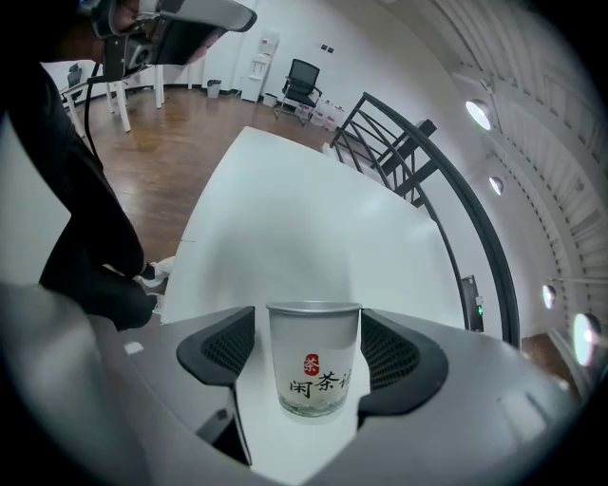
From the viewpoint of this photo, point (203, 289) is 11.3 cm away.
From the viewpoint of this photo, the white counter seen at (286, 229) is 17.8 cm away.
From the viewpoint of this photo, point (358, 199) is 27.9 cm away.
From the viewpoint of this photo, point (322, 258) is 18.3 cm away.
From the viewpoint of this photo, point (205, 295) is 11.1 cm away.
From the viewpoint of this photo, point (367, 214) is 27.0 cm away.
